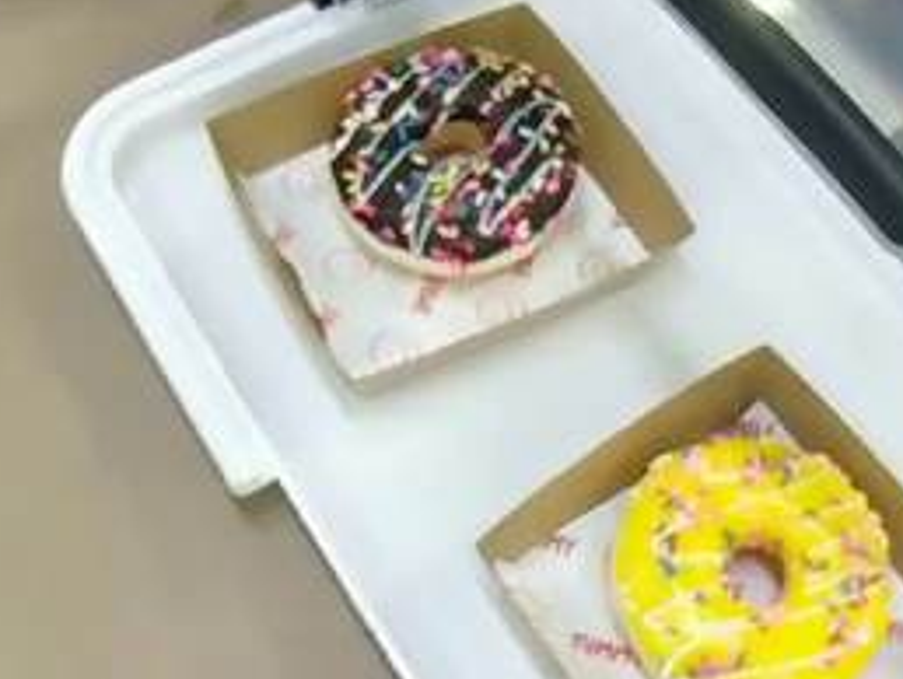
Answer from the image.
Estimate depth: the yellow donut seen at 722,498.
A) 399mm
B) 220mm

A)

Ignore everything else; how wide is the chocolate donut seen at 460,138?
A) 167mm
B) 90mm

B)

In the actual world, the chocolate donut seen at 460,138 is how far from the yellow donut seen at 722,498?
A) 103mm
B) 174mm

B)

